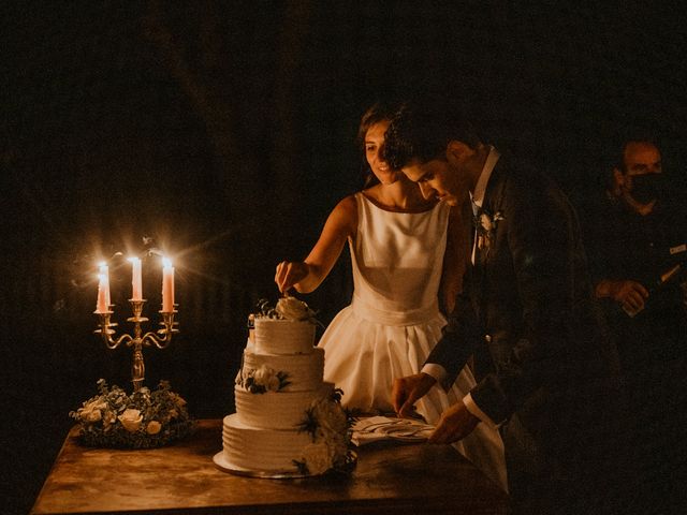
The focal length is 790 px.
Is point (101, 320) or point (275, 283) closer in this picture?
point (101, 320)

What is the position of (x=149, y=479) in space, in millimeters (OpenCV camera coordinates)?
(-587, 671, 2381)

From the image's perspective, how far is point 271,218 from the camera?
154 inches

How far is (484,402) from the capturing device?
262 cm

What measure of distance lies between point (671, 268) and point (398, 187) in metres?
1.26

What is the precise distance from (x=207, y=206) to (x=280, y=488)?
206 cm

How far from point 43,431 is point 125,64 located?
1915mm

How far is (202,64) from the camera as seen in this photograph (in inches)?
154

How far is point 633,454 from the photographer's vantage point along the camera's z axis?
3500 millimetres

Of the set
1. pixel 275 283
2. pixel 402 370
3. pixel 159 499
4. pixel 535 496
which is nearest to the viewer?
pixel 159 499

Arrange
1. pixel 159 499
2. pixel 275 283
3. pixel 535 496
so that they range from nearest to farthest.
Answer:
1. pixel 159 499
2. pixel 535 496
3. pixel 275 283

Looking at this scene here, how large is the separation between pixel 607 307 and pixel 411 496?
5.77 ft

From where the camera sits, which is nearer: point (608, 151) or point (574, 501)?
point (574, 501)

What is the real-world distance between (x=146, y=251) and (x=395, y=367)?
3.81 ft

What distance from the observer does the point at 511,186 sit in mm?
2705

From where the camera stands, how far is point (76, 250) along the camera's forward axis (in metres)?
3.97

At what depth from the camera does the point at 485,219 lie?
2.78m

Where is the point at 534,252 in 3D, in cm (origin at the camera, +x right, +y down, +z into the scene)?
(63, -2, 261)

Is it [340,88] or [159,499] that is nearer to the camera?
[159,499]

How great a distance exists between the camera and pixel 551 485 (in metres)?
2.80

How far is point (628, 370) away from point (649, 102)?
4.14ft

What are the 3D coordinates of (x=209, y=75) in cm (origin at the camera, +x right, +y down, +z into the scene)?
(-67, -91, 392)

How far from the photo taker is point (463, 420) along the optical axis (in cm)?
267
